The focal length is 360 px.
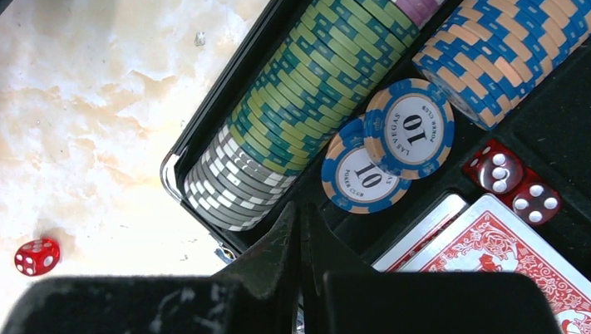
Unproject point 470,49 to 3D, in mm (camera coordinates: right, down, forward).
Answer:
(57, -38, 112)

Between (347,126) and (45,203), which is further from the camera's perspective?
(45,203)

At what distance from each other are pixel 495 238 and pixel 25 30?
0.274m

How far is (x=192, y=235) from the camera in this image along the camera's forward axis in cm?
21.7

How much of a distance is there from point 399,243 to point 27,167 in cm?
23.9

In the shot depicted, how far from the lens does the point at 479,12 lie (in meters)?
0.112

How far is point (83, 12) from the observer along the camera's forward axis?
0.202 metres

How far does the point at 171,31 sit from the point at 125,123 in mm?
61

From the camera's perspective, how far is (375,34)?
4.71 inches

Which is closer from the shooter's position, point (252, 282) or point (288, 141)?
point (252, 282)

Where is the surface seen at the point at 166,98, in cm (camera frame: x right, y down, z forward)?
(-7.1, -3.8, 20.0)

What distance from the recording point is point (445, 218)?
14.5cm

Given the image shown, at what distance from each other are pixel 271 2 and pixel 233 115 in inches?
1.85

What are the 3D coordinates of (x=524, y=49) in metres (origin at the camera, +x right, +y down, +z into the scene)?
(0.072, -0.037, 0.107)

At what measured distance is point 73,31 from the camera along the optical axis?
0.206 metres

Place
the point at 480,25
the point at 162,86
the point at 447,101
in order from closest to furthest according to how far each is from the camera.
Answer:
1. the point at 480,25
2. the point at 447,101
3. the point at 162,86

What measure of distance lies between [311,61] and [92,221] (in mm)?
189

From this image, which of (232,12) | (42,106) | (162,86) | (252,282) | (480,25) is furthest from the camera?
(42,106)

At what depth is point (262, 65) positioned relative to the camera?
151mm

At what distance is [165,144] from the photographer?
0.207 metres

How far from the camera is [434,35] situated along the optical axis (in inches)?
4.96

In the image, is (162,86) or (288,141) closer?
(288,141)
